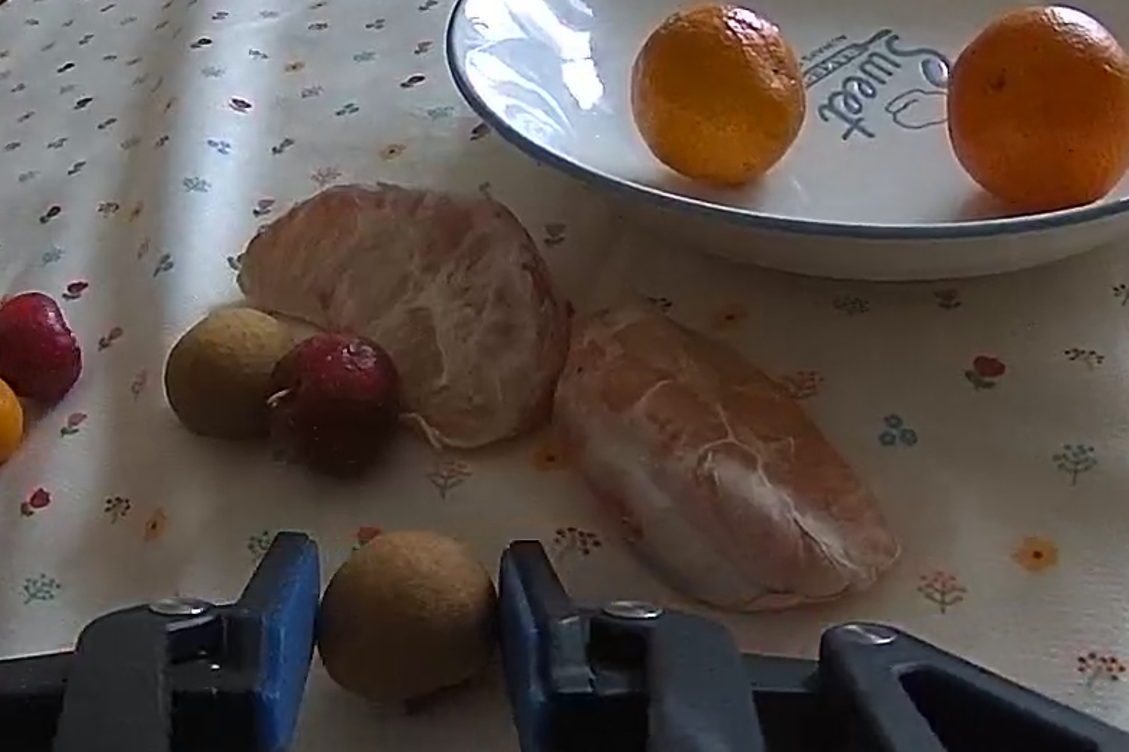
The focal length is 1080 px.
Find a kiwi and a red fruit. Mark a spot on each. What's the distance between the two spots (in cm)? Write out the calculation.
Kiwi: pixel (411, 602), depth ≈ 13.1 cm
Red fruit: pixel (26, 343), depth ≈ 24.1 cm
Gap in the image plane ≈ 9.5 cm
Depth gap = 24.1 - 13.1 = 11.0 cm
Distance = sqrt(gap in the image plane^2 + depth gap^2) = sqrt(9.5^2 + 11.0^2) = 14.5 cm
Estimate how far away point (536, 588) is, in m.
0.115
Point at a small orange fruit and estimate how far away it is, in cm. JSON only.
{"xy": [1043, 103], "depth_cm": 17.8}
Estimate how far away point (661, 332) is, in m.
0.187
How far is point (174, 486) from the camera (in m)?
0.212
